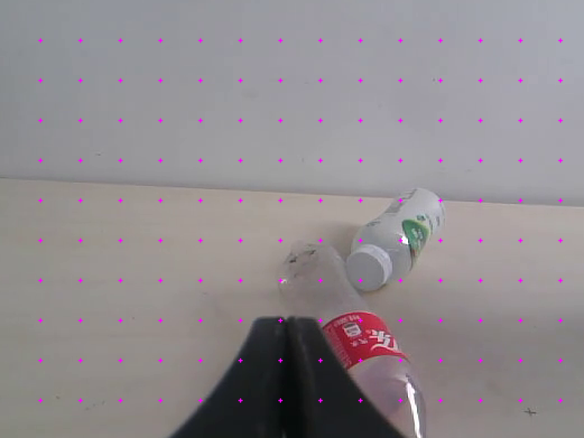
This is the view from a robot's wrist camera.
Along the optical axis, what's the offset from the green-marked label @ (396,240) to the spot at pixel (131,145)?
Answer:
13.8 cm.
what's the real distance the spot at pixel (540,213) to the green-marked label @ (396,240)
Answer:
35.6 cm.
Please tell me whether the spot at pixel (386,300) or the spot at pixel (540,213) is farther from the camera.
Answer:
The spot at pixel (540,213).
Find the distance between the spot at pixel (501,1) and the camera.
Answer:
67.1 cm.
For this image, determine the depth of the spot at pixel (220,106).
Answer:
66.8 cm.
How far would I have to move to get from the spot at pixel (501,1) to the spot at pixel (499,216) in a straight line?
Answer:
27.3 cm.
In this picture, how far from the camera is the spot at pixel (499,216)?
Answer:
75.4 cm.
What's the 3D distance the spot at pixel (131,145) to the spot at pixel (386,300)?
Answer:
36.0 cm.
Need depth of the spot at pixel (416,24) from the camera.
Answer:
66.3 cm.
